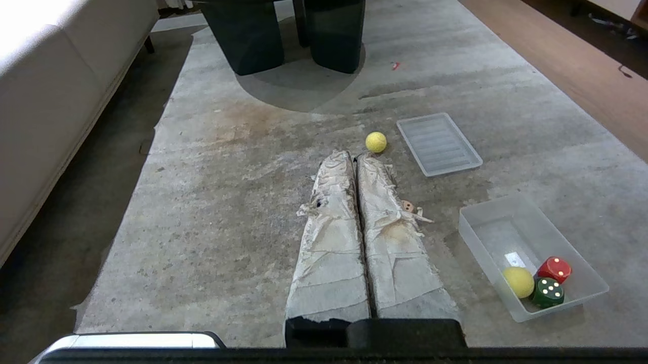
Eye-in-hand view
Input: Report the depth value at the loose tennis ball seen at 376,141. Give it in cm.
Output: 100.6 cm
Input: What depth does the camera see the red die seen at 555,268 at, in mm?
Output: 677 mm
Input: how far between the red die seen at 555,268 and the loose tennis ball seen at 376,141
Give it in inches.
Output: 21.9 in
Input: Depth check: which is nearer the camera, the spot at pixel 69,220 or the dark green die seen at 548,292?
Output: the dark green die seen at 548,292
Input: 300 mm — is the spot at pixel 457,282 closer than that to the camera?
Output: no
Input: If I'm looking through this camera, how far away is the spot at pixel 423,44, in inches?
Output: 59.0 in
